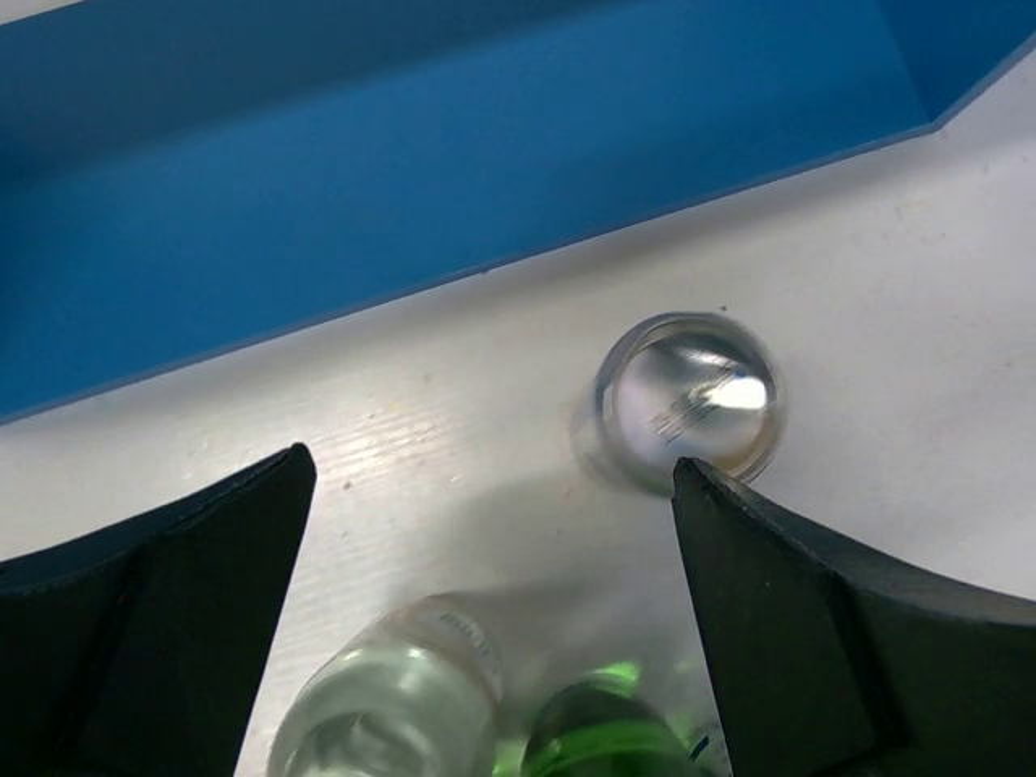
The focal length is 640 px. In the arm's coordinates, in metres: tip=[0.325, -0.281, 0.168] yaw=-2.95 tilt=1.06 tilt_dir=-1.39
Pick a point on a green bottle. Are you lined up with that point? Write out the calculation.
Green bottle: at (607, 742)
Spot straight below the gripper: (500, 489)
Gap right in the picture ≈ 0.040 m
Gap up in the picture ≈ -0.088 m
Picture right, in the arm's axes = (cos(yaw), sin(yaw)) = (cos(-2.95), sin(-2.95)) = (-0.982, -0.190)
Picture up, in the arm's axes = (-sin(yaw), cos(yaw)) = (0.190, -0.982)
Move = gap right × picture right + gap up × picture up = 0.040 × (-0.982, -0.190) + (-0.088) × (0.190, -0.982) = (-0.056, 0.079) m
Goal = tip + move = (0.325, -0.281) + (-0.056, 0.079) = (0.269, -0.202) m
Length of the move = √((-0.056)² + 0.079²) = 0.097 m
Lined up (within 0.02 m)? 0.097 ≥ 0.02, so no
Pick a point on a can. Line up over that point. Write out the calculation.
Can: at (687, 402)
Spot straight below the gripper: (500, 489)
Gap right in the picture ≈ 0.048 m
Gap up in the picture ≈ 0.017 m
Picture right, in the arm's axes = (cos(yaw), sin(yaw)) = (cos(-2.95), sin(-2.95)) = (-0.982, -0.190)
Picture up, in the arm's axes = (-sin(yaw), cos(yaw)) = (0.190, -0.982)
Move = gap right × picture right + gap up × picture up = 0.048 × (-0.982, -0.190) + 0.017 × (0.190, -0.982) = (-0.044, -0.026) m
Goal = tip + move = (0.325, -0.281) + (-0.044, -0.026) = (0.281, -0.307) m
Length of the move = √((-0.044)² + (-0.026)²) = 0.051 m
Lined up already (within 0.02 m)? 0.051 ≥ 0.02, so no
